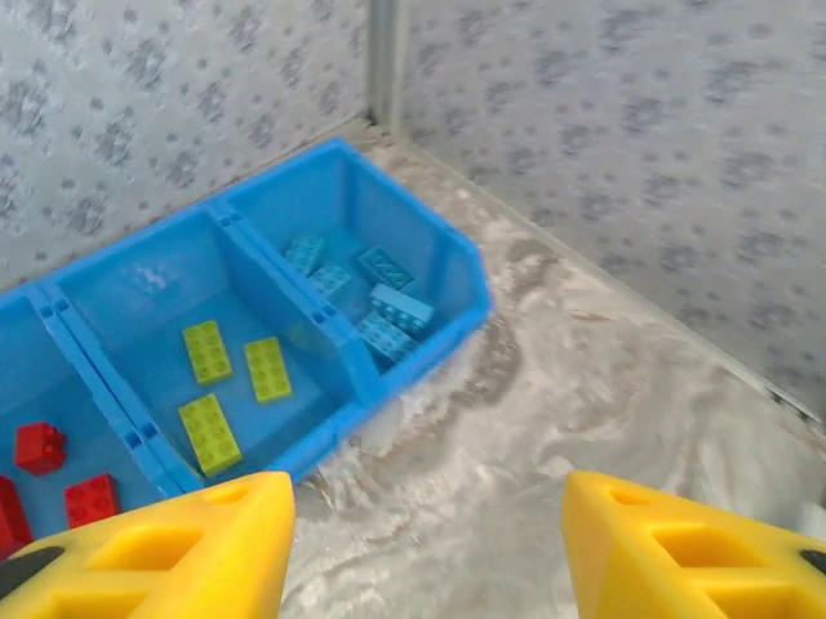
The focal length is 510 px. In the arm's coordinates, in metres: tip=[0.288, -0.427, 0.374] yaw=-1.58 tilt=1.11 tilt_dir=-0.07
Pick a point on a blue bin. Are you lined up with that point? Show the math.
Blue bin: pixel (471, 277)
Spot straight below the gripper: below the image
Gap right in the image ≈ 0.071 m
Gap up in the image ≈ 0.288 m
Image right, in the arm's axes = (cos(yaw), sin(yaw)) = (cos(-1.58), sin(-1.58)) = (-0.009, -1.000)
Image up, in the arm's axes = (-sin(yaw), cos(yaw)) = (1.000, -0.009)
Move = gap right × image right + gap up × image up = 0.071 × (-0.009, -1.000) + 0.288 × (1.000, -0.009) = (0.287, -0.074) m
New position = tip + move = (0.288, -0.427) + (0.287, -0.074) = (0.575, -0.501) m
Distance to move = √(0.287² + (-0.074)²) = 0.296 m
Lined up (within 0.02 m)? 0.296 ≥ 0.02, so no
